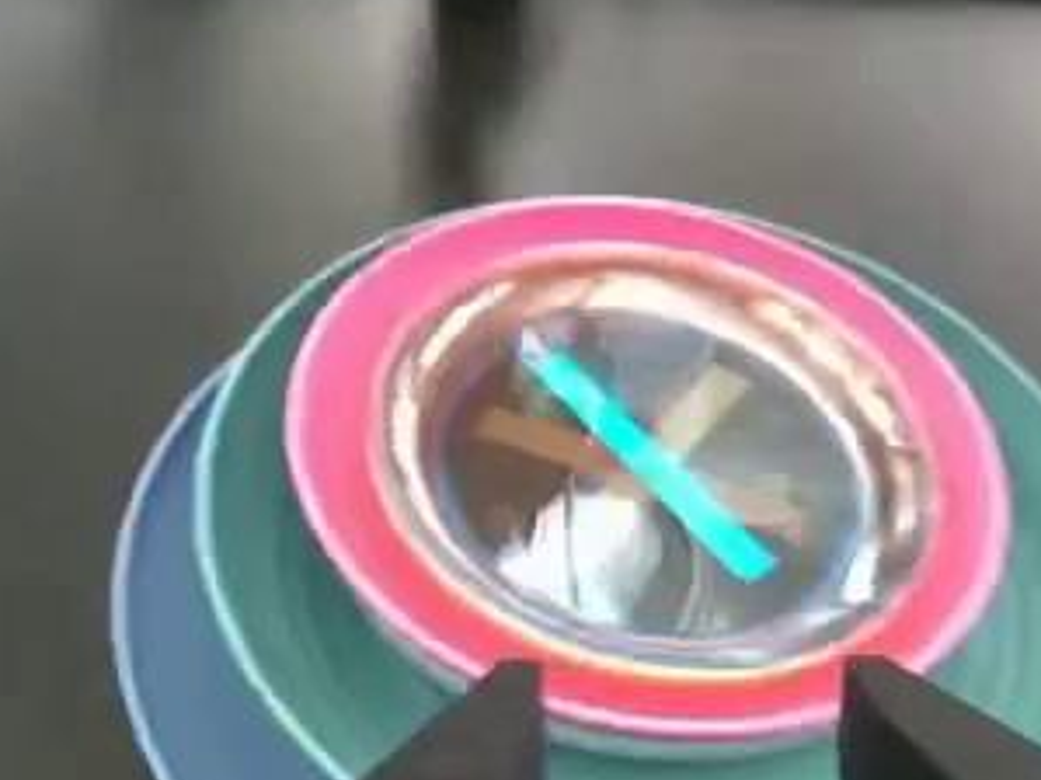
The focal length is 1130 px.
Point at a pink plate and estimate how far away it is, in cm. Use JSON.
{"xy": [621, 698], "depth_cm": 25.6}
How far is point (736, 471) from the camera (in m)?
0.321
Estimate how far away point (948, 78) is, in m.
0.561
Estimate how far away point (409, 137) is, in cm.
46.7
